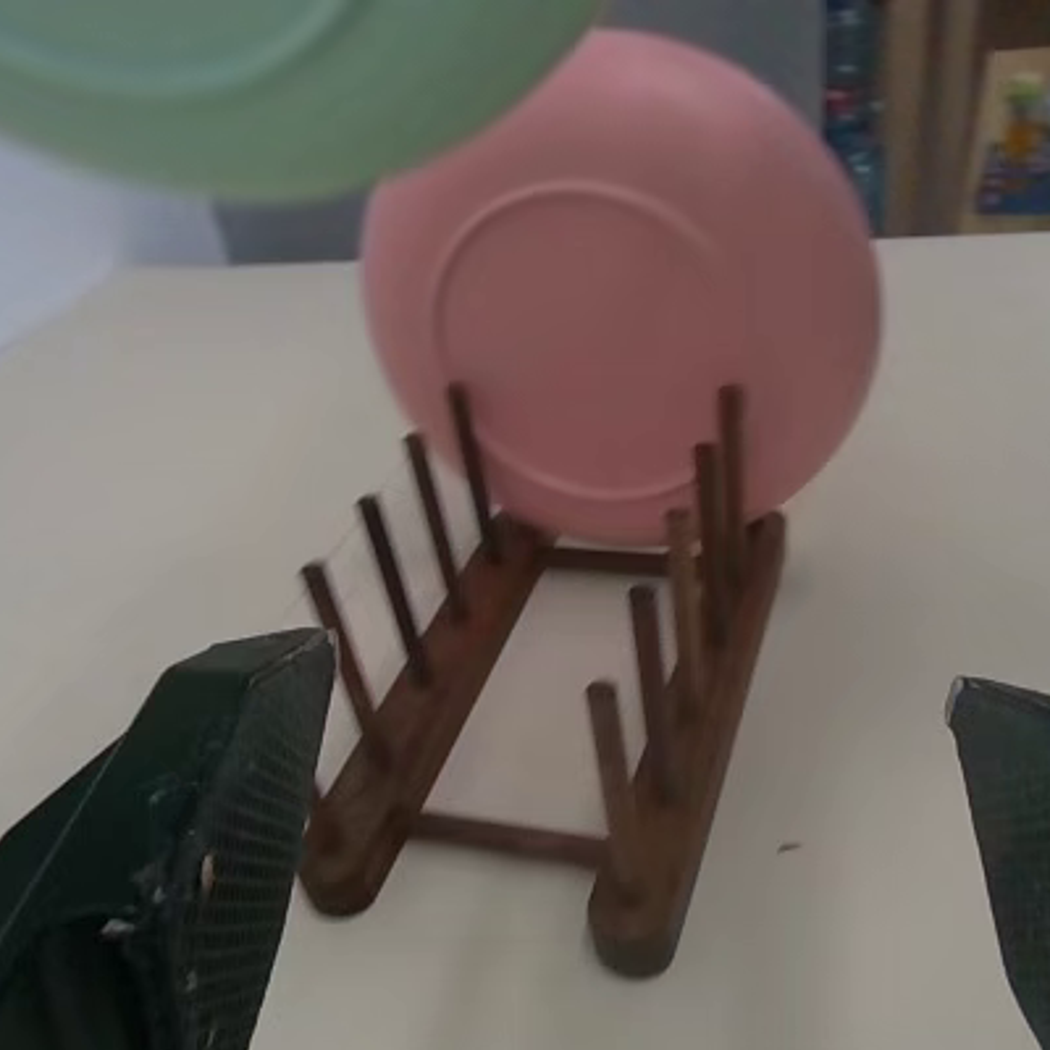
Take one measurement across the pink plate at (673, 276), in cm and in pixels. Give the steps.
Actual size ≈ 15.7 cm
Opposite edges: (439, 448), (834, 160)
Size in pixels = √((834 - 439)² + (448 - 160)²) = 489 px
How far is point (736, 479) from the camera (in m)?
0.332
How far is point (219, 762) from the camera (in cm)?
7.2
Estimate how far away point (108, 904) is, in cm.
6.1
